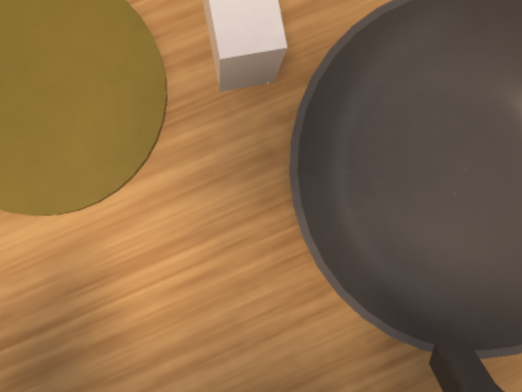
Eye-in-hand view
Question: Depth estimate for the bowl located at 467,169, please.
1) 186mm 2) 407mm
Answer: 1

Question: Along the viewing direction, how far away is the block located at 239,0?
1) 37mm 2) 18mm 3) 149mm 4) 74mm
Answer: 3

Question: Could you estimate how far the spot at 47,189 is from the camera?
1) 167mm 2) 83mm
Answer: 1

